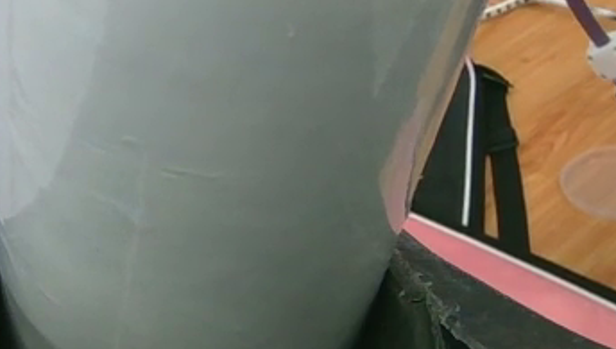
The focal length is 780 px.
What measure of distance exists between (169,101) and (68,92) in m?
0.011

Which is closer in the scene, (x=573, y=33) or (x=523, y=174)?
(x=523, y=174)

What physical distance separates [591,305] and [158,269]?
397mm

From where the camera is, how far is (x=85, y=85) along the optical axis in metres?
0.075

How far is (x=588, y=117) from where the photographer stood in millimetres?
603

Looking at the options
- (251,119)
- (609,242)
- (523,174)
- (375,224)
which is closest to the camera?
(251,119)

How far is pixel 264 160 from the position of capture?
3.16 inches

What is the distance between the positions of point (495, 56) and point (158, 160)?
25.23 inches

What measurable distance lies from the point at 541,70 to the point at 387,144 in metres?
0.603

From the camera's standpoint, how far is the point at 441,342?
0.090 m

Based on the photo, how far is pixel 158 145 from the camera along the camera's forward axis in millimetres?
77

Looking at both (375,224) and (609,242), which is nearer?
(375,224)

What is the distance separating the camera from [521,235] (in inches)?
20.87

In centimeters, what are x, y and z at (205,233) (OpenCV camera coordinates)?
(-1.2, 0.6, 8.5)

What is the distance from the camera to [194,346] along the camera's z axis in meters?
0.096

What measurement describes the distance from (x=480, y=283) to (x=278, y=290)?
0.031 meters

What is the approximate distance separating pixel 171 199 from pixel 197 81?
0.050 feet

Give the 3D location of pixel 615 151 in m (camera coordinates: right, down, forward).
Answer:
(0.209, -0.018, 0.572)

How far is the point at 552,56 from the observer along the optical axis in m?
0.668

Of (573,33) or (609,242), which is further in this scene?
(573,33)

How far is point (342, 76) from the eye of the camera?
77 mm

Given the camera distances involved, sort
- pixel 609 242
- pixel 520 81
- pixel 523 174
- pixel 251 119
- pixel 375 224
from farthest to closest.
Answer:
pixel 520 81
pixel 523 174
pixel 609 242
pixel 375 224
pixel 251 119

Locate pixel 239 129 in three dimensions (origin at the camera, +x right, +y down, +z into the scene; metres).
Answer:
(-0.007, -0.004, 0.077)
